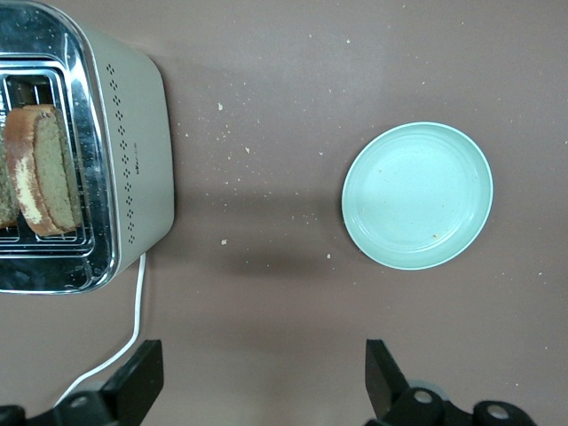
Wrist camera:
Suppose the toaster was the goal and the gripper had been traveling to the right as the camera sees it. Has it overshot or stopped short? overshot
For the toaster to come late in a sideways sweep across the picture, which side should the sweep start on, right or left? right
